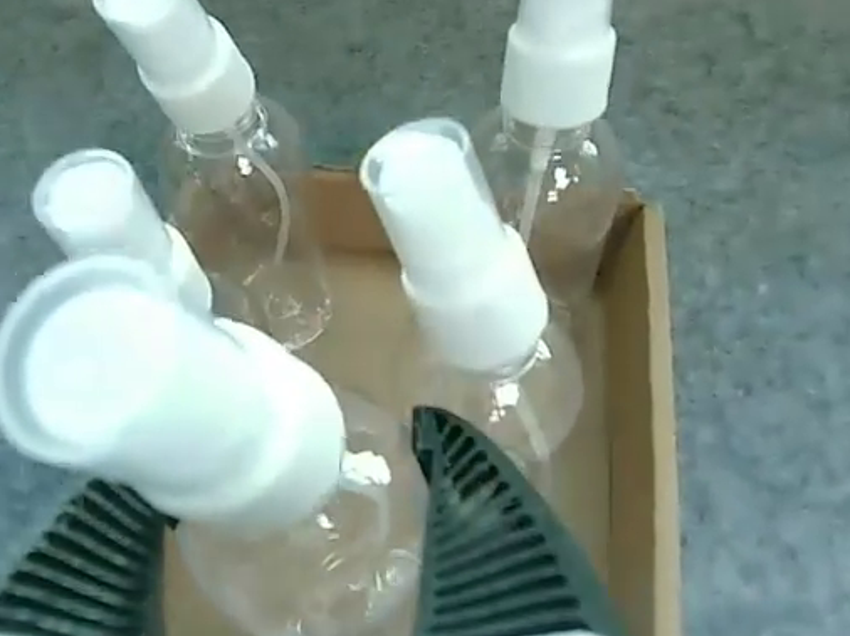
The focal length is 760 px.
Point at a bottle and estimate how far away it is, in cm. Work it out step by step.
Location: (236, 166)
Opposite edges: (161, 167), (294, 120)
Span in the image = sqrt((294 - 161)**2 + (167 - 120)**2) = 141 px
Physical span ~ 3.8 cm
Depth = focal length * physical span / span in the image = 760 * 3.8 / 141 = 20.5 cm
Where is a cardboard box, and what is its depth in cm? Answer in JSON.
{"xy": [617, 475], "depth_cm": 22.1}
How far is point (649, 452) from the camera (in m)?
0.194
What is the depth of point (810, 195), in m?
0.275
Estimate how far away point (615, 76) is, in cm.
31.5
